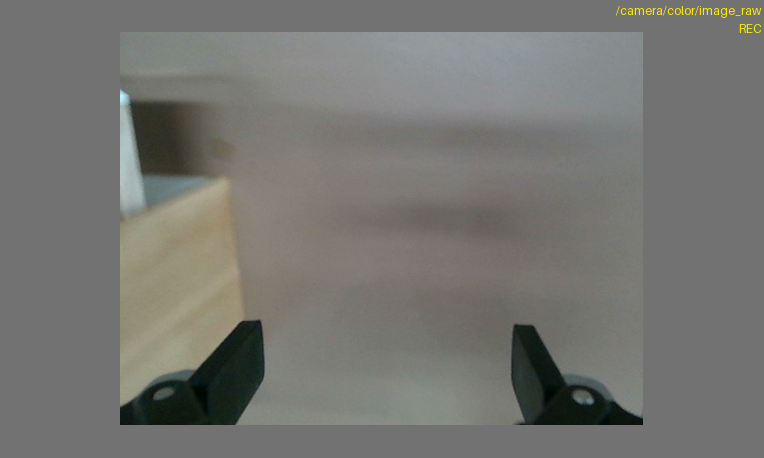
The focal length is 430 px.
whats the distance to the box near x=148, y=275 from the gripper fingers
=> 31.7 centimeters
